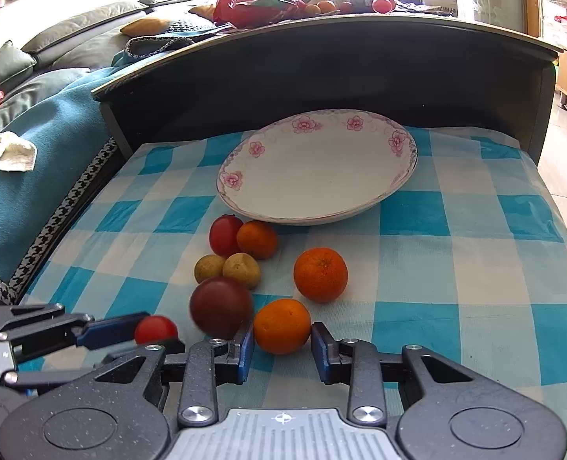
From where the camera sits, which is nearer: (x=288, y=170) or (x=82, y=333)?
(x=82, y=333)

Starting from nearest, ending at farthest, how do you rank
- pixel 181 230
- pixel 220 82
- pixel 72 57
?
pixel 181 230 < pixel 220 82 < pixel 72 57

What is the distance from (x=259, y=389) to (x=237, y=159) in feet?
0.730

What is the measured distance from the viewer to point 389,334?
158 mm

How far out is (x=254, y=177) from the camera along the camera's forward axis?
0.954 ft

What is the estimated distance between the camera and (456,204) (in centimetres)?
21.4

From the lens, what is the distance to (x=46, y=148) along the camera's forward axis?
0.314 m

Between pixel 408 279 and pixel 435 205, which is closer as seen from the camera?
pixel 408 279

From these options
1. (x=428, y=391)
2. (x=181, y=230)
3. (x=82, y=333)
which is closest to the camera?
(x=428, y=391)

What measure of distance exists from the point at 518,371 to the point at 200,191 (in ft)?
1.099

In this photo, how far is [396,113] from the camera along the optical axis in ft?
0.993

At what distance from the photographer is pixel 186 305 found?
0.213 meters

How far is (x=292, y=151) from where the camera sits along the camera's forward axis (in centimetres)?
31.2

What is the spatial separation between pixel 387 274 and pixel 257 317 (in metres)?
0.099

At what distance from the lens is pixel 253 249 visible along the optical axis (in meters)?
0.216

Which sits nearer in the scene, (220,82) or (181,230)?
(181,230)

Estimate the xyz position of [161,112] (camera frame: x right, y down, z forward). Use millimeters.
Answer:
(-180, -180, 385)

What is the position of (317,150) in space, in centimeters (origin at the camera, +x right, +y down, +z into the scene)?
(3.6, -8.5, 30.2)

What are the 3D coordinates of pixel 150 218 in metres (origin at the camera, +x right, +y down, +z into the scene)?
(-0.152, -0.015, 0.308)

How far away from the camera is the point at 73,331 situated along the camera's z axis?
13.5 cm

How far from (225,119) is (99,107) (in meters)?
0.238

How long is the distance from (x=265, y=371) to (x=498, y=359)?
0.142 meters

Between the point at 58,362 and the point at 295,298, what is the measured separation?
0.231 meters
